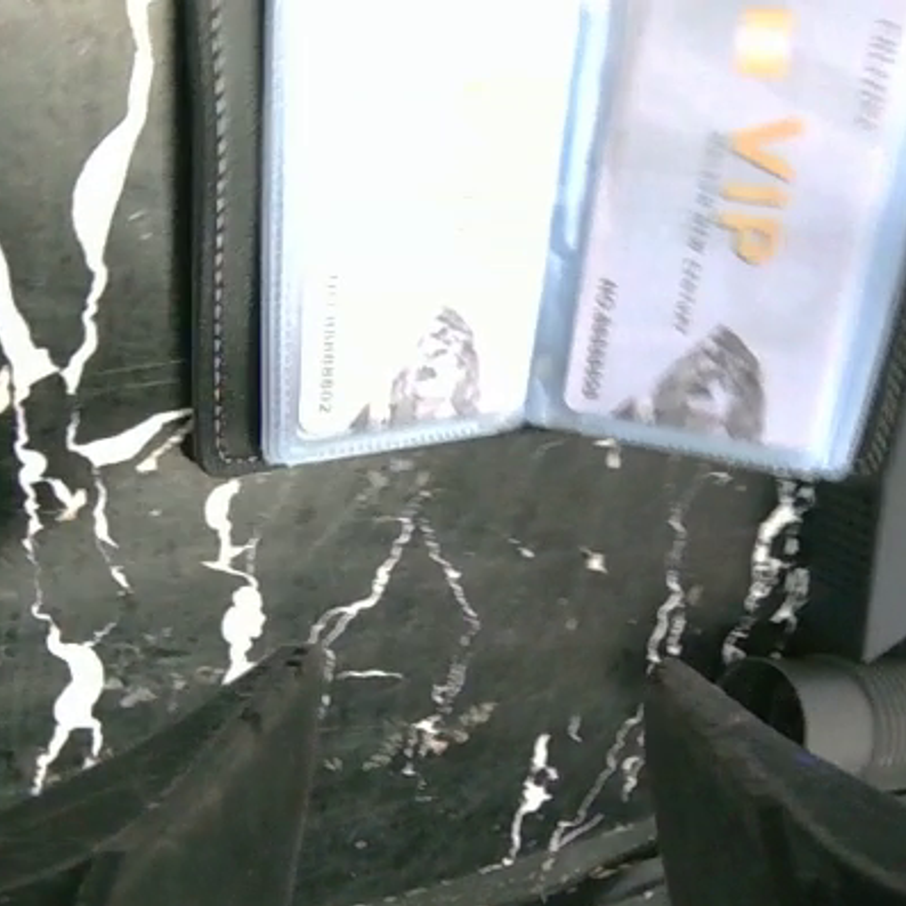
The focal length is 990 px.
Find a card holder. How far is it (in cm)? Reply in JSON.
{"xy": [229, 215], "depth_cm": 16.8}
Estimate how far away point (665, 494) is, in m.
0.264
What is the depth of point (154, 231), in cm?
16.2
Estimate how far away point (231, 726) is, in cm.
11.0
